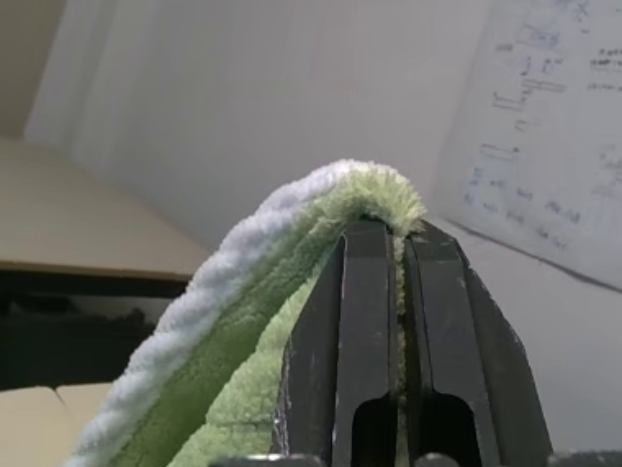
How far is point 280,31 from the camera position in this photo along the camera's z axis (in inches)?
72.25

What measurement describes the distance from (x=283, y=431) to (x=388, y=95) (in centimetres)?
153.8

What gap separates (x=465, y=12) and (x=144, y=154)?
1.21 metres

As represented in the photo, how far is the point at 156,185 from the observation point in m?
2.15

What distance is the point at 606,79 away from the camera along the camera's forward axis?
47.85 inches

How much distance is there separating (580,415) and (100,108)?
1827mm

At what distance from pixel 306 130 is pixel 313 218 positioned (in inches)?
64.27

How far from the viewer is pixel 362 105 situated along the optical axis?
161.7 cm

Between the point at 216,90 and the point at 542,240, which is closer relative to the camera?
the point at 542,240

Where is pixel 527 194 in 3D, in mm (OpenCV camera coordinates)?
(441, -80, 1302)

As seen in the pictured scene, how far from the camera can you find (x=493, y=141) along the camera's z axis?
1363mm

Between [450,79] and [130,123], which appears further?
[130,123]

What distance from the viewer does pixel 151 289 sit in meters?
1.32

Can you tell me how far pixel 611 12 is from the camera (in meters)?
1.22

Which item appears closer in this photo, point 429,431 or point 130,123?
point 429,431

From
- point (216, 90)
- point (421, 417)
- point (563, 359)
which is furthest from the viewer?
point (216, 90)

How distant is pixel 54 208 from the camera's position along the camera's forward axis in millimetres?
1518

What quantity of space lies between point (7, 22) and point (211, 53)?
0.69 meters

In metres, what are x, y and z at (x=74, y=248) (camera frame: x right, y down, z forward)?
(-0.466, 0.029, 1.290)

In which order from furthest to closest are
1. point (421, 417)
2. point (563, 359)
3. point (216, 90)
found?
point (216, 90) > point (563, 359) > point (421, 417)

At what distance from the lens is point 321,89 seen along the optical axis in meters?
1.71

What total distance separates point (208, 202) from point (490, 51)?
3.172 feet

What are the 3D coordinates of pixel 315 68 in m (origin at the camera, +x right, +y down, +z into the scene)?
(0.012, -0.449, 1.733)
